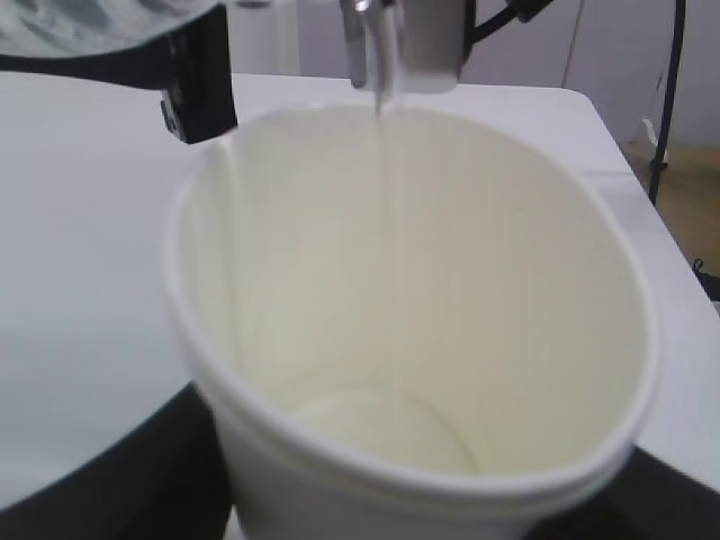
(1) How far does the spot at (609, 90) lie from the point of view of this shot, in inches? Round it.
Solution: 60 inches.
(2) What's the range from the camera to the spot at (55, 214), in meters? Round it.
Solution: 0.34 meters.
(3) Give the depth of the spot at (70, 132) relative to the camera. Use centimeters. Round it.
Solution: 44 centimeters.
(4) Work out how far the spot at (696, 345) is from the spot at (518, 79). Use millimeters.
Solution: 1359 millimeters.
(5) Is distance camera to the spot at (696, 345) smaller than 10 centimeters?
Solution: No.
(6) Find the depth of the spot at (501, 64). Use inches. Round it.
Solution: 57 inches.
